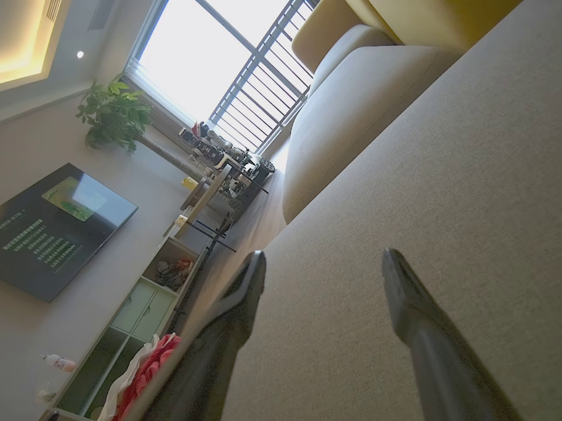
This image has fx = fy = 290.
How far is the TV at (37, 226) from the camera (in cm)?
226.5
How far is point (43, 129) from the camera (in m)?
2.766
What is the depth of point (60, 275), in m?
2.168
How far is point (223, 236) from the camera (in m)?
3.022
